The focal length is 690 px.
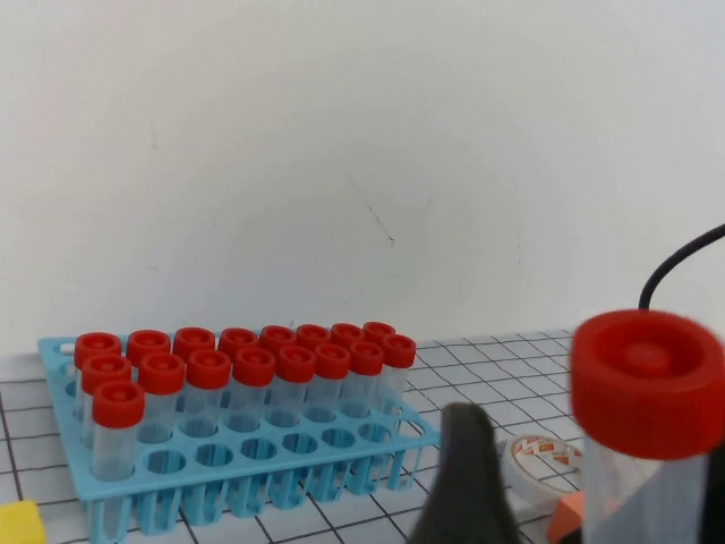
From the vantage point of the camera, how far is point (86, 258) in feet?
1.939

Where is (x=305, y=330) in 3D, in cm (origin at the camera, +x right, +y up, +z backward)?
(-4.8, -4.1, -55.6)

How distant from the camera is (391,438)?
56.2cm

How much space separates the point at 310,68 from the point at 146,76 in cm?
14.7

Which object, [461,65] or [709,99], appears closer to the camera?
[461,65]

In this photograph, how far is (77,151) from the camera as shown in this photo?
1.813 feet

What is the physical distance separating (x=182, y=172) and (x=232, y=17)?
0.449 ft

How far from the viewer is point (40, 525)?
42.0 centimetres

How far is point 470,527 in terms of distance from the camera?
0.077m

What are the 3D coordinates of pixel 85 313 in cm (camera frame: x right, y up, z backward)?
(-24.6, -2.9, -61.0)

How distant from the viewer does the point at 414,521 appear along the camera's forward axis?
1.827 feet

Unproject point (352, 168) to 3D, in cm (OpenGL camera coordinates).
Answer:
(-1.3, 11.3, -69.7)

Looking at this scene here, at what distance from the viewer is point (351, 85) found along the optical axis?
65.7 cm

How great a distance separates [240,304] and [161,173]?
159 millimetres

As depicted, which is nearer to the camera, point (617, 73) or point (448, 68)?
point (448, 68)

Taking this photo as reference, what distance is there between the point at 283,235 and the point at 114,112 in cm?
19.8

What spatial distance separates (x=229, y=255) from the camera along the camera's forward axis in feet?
2.174

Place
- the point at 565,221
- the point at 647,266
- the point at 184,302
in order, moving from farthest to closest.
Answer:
the point at 647,266, the point at 565,221, the point at 184,302

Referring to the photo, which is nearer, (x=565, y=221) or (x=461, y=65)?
(x=461, y=65)

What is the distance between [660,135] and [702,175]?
0.468 ft

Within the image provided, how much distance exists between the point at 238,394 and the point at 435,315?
39.8 cm

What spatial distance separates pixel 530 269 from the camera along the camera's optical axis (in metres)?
0.904

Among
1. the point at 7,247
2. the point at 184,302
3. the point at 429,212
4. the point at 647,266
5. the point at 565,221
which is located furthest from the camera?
the point at 647,266
